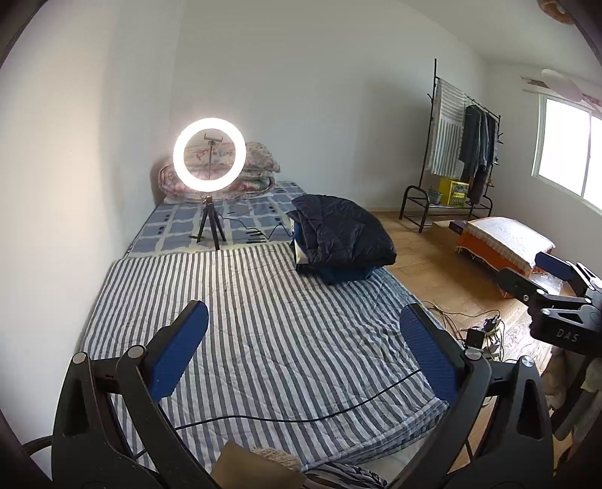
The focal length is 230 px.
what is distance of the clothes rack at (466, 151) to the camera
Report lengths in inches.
75.7 inches, roughly.
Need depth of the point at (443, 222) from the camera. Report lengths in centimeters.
The camera is 207.9 centimeters from the point at (443, 222).
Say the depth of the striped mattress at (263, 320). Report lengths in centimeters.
Somewhere near 56.0 centimeters.
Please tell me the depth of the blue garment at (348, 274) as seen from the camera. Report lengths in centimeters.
I'd estimate 71.7 centimeters.
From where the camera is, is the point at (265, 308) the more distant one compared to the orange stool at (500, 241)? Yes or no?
No.
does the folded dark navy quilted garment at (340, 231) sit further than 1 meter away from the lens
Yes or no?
No.
